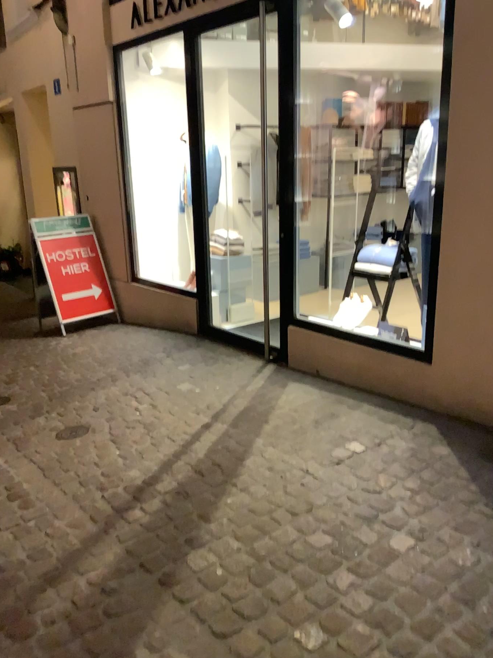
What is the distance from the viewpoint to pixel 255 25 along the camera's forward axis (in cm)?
378

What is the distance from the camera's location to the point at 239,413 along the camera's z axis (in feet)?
11.6

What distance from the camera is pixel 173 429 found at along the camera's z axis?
11.0 feet

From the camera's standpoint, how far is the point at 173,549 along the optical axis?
2.24 metres

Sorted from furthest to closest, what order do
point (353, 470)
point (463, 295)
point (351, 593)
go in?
1. point (463, 295)
2. point (353, 470)
3. point (351, 593)

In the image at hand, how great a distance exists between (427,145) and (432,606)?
2.68 meters

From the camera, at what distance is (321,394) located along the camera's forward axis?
3.74m

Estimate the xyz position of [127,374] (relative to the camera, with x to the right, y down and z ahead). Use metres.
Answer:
(-0.89, 0.34, 4.37)

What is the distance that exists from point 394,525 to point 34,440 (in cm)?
210

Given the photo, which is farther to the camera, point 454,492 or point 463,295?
point 463,295

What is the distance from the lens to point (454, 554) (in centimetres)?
207

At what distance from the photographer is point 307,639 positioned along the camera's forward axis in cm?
174

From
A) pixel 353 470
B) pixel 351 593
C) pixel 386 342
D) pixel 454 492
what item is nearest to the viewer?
pixel 351 593

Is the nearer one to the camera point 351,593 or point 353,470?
point 351,593

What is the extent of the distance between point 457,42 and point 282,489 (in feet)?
7.52

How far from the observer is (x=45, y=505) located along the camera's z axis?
8.55ft

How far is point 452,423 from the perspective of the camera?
10.3ft

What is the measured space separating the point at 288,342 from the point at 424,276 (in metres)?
1.06

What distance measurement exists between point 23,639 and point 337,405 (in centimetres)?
220

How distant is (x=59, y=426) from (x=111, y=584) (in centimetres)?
163

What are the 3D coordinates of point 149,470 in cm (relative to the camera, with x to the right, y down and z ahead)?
(-48, 70, 288)

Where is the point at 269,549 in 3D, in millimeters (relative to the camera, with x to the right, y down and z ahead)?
(85, 827, 2193)
